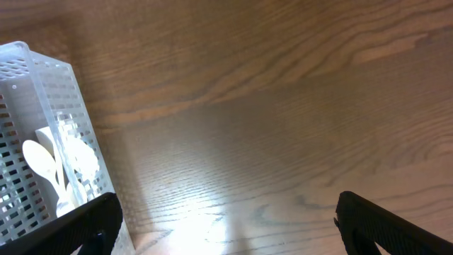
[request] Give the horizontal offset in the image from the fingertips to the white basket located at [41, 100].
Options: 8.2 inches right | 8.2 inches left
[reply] 8.2 inches left
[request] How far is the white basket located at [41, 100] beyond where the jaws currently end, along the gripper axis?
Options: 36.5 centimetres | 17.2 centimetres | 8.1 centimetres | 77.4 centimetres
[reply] 17.2 centimetres
